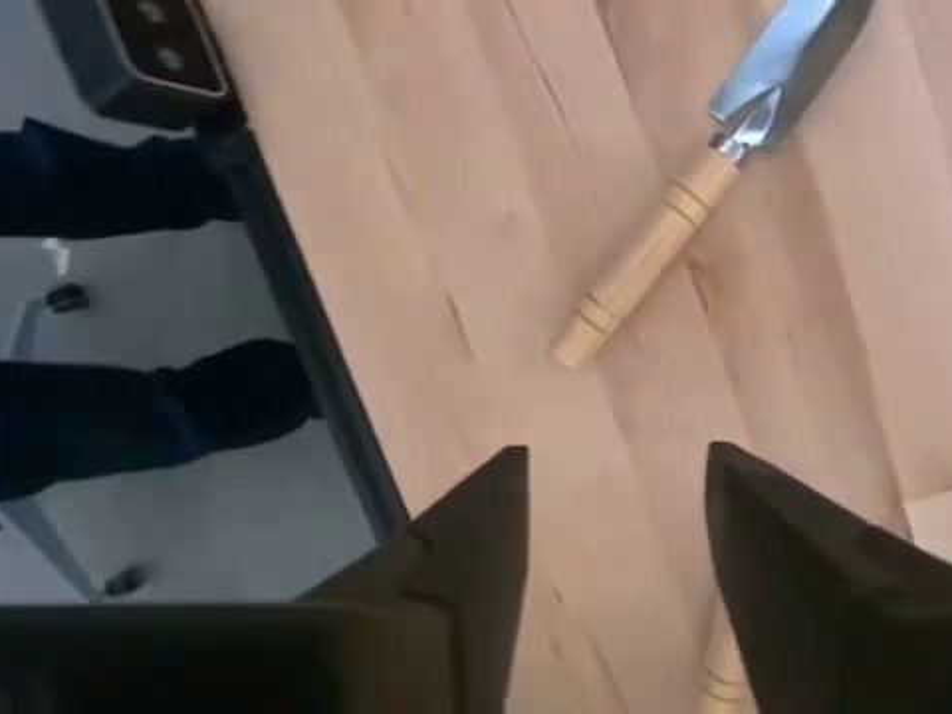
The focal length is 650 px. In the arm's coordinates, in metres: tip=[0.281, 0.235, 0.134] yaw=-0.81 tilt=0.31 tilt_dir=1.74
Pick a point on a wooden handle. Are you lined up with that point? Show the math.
Wooden handle: at (691, 197)
Where the gripper would land: (684, 344)
Error right in the picture ≈ 0.002 m
Error up in the picture ≈ 0.054 m
Picture right, in the arm's axes = (cos(yaw), sin(yaw)) = (cos(-0.81), sin(-0.81)) = (0.689, -0.724)
Picture up, in the arm's axes = (-sin(yaw), cos(yaw)) = (0.724, 0.689)
Move = error right × picture right + error up × picture up = 0.002 × (0.689, -0.724) + 0.054 × (0.724, 0.689) = (0.040, 0.036) m
New position = tip + move = (0.281, 0.235) + (0.040, 0.036) = (0.321, 0.271) m
Length of the move = √(0.040² + 0.036²) = 0.054 m
Lined up (within 0.02 m)? 0.054 ≥ 0.02, so no
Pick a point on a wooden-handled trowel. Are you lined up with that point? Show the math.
Wooden-handled trowel: at (788, 66)
Where the gripper would land: (684, 344)
Error right in the picture ≈ 0.032 m
Error up in the picture ≈ 0.097 m
Picture right, in the arm's axes = (cos(yaw), sin(yaw)) = (cos(-0.81), sin(-0.81)) = (0.689, -0.724)
Picture up, in the arm's axes = (-sin(yaw), cos(yaw)) = (0.724, 0.689)
Move = error right × picture right + error up × picture up = 0.032 × (0.689, -0.724) + 0.097 × (0.724, 0.689) = (0.092, 0.044) m
New position = tip + move = (0.281, 0.235) + (0.092, 0.044) = (0.373, 0.279) m
Length of the move = √(0.092² + 0.044²) = 0.102 m
Lined up (within 0.02 m)? 0.102 ≥ 0.02, so no
